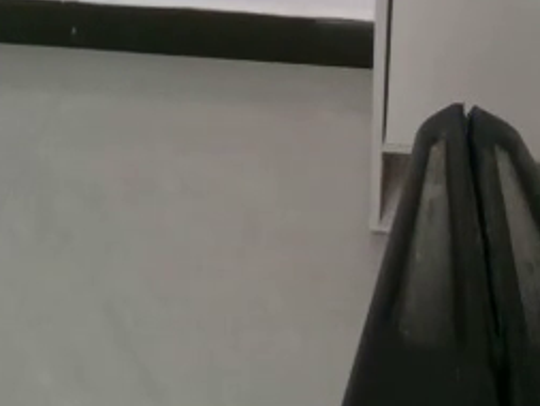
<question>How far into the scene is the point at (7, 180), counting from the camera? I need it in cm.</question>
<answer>About 76.3 centimeters.</answer>
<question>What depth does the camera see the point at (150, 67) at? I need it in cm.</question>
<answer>The point at (150, 67) sits about 82.8 centimeters away.</answer>
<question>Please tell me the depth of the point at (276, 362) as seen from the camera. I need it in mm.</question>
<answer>The depth is 626 millimeters.</answer>
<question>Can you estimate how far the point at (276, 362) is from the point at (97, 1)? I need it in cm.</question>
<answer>I get 45.4 centimeters.</answer>
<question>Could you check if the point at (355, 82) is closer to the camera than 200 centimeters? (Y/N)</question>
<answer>Y</answer>
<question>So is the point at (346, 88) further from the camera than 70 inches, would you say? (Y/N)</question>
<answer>N</answer>
